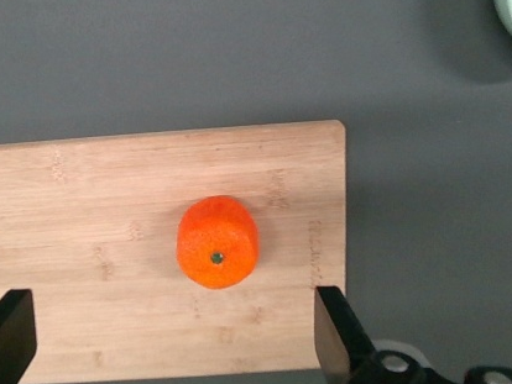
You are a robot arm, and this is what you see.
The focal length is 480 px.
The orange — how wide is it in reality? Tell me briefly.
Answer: The breadth of the orange is about 61 mm.
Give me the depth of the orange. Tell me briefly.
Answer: The orange has a depth from the camera of 358 mm.
